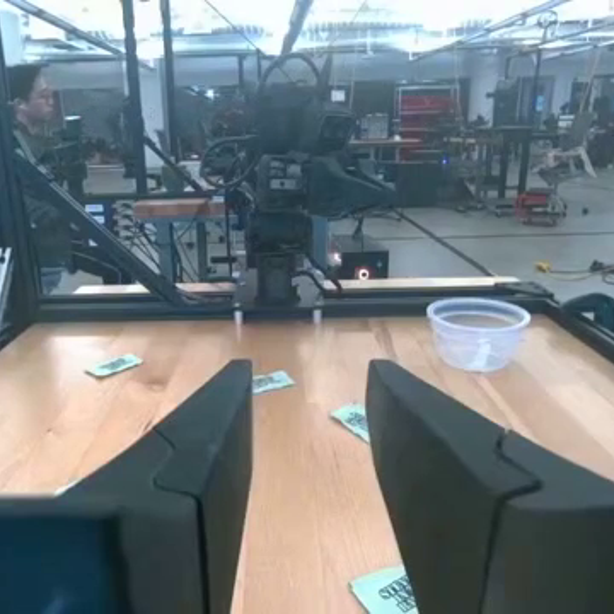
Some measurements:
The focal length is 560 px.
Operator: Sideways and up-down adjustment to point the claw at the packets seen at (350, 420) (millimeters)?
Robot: 71 millimeters right, then 217 millimeters down
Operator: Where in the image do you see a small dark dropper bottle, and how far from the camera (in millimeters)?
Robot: Small dark dropper bottle not visible
